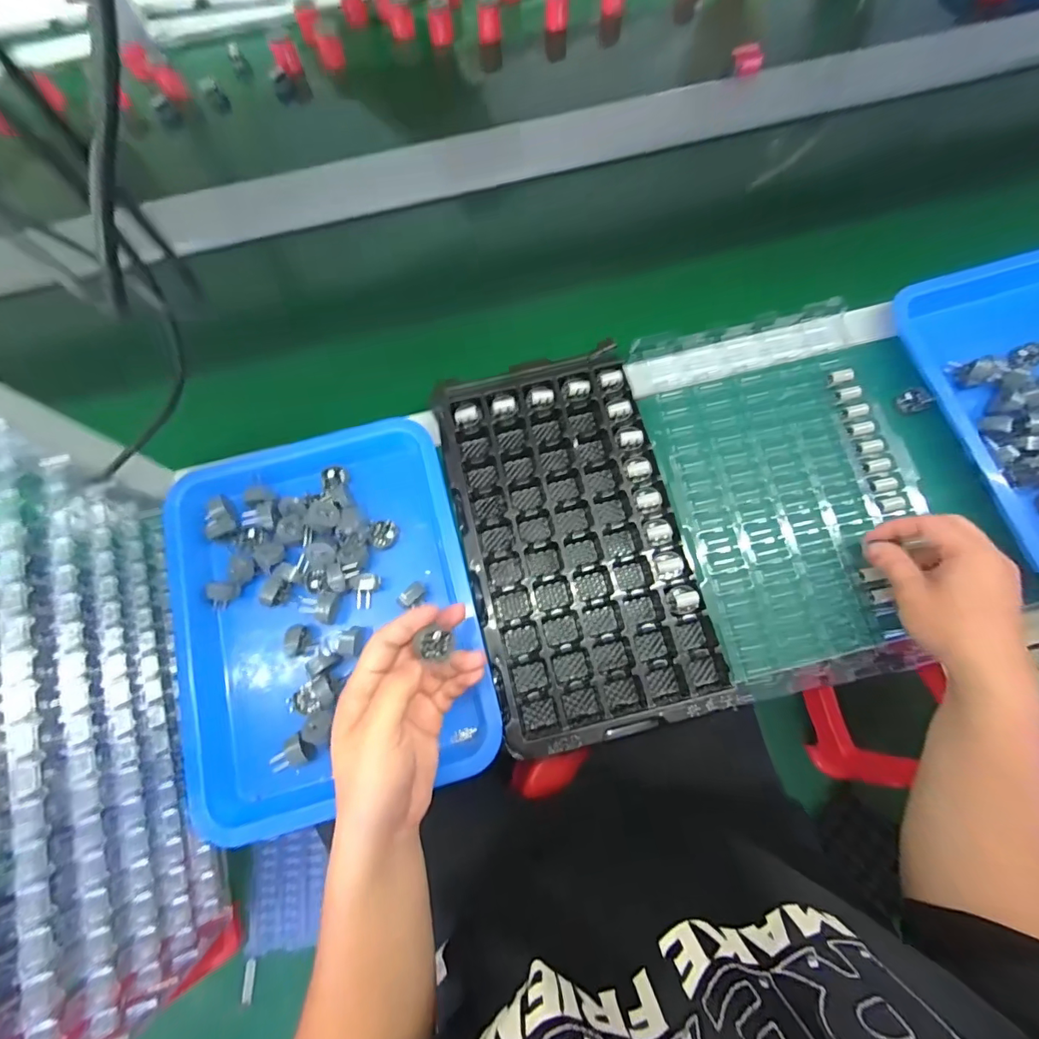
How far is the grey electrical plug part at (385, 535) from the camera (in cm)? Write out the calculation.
Edge pixels: (367, 533), (399, 533)
Actual size: about 3.1 cm
Size in pixels = 399 - 367 = 32 px
Focal length: about 480 px
Distance from the camera = focal length * actual size / size in pixels = 480 * 3.1 / 32 = 46.5 cm
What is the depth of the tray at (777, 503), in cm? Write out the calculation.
Edge pixels: (754, 323), (832, 683)
Actual size: about 35.9 cm
Size in pixels = sqrt((832 - 754)^2 + (683 - 323)^2) = 368 px
Distance from the camera = focal length * actual size / size in pixels = 480 * 35.9 / 368 = 46.8 cm
